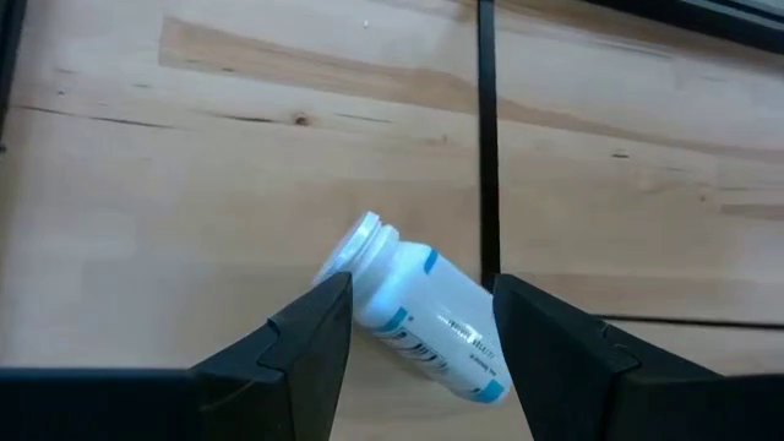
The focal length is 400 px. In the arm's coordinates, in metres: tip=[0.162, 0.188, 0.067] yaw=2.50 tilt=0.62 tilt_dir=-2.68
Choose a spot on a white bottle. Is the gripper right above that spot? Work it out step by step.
White bottle: pixel (423, 306)
Spot straight below the gripper: (392, 295)
Gap right in the picture ≈ 0.011 m
Gap up in the picture ≈ -0.004 m
Picture right, in the arm's axes = (cos(yaw), sin(yaw)) = (cos(2.50), sin(2.50)) = (-0.801, 0.598)
Picture up, in the arm's axes = (-sin(yaw), cos(yaw)) = (-0.598, -0.801)
Move = gap right × picture right + gap up × picture up = 0.011 × (-0.801, 0.598) + (-0.004) × (-0.598, -0.801) = (-0.006, 0.010) m
Target = tip + move = (0.162, 0.188) + (-0.006, 0.010) = (0.156, 0.198) m
Distance to move = √((-0.006)² + 0.010²) = 0.012 m
Lined up (within 0.02 m)? 0.012 < 0.02, so yes
